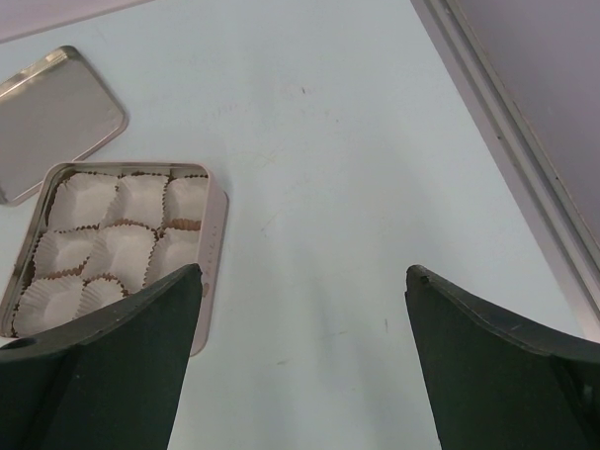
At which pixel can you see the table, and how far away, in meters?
[330, 137], 0.441 meters

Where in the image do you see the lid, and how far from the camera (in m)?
[53, 128], 0.499 m

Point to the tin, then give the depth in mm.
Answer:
[214, 250], 386 mm

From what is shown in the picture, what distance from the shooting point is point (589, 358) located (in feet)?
0.196

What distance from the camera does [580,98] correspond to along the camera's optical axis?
0.371m

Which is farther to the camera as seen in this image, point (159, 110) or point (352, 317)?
point (159, 110)

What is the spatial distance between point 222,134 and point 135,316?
394 mm

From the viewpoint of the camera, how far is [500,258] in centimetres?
36.7

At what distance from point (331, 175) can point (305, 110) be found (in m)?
0.094

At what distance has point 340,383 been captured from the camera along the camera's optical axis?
1.126ft

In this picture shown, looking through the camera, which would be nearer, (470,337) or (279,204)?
(470,337)

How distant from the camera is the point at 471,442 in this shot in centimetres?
8.9

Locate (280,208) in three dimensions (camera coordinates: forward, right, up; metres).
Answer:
(0.416, -0.021, 0.018)

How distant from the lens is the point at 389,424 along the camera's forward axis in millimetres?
326

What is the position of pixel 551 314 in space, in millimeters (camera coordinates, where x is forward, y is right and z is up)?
(343, 227, -81)

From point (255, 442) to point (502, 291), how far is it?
26.2cm

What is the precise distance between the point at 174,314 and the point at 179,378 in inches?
0.89

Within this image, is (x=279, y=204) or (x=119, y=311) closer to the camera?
(x=119, y=311)

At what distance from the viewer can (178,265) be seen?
37.8 cm

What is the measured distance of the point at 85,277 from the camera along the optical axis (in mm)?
377
